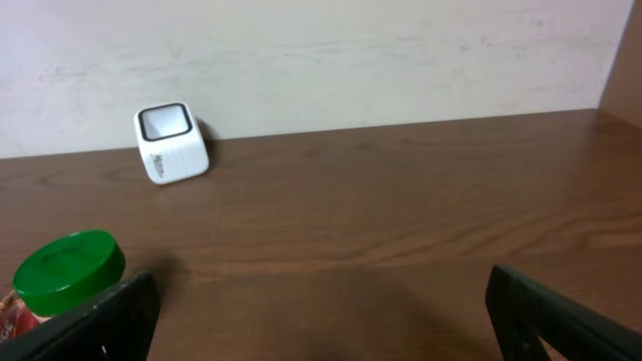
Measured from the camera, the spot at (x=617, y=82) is 0.563 m away.
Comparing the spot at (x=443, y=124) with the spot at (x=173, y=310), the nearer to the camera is the spot at (x=173, y=310).
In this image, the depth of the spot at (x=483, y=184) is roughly 0.419 m.
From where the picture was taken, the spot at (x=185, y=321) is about 0.278 m away.
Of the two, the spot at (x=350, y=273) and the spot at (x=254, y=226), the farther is the spot at (x=254, y=226).
